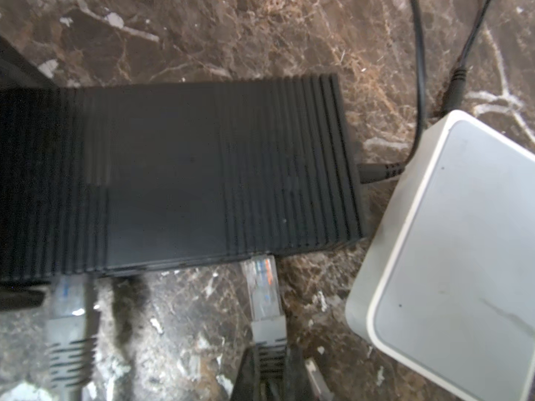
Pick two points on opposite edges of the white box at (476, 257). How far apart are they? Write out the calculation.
Real size ≈ 10.4 cm
Edge pixels: (425, 377), (524, 148)
Size in pixels = √((524 - 425)² + (377 - 148)²) = 249 px
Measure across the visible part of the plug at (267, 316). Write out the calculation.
Real size ≈ 1.2 cm
Edge pixels: (252, 319), (284, 314)
Size in pixels = √((284 - 252)² + (319 - 314)²) = 32 px
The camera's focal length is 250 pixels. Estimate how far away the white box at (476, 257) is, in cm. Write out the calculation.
Depth = focal length · real size / size in pixels = 250 · 10.4 / 249 = 10.4 cm
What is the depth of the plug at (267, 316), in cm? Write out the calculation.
Depth = focal length · real size / size in pixels = 250 · 1.2 / 32 = 9.4 cm
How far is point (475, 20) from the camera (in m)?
0.148
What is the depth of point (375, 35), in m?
0.139
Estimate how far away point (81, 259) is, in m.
0.081
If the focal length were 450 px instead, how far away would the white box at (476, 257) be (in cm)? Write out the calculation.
Depth = focal length · real size / size in pixels = 450 · 10.4 / 249 = 18.8 cm
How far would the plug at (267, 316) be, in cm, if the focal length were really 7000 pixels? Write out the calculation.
Depth = focal length · real size / size in pixels = 7000 · 1.2 / 32 = 262.5 cm
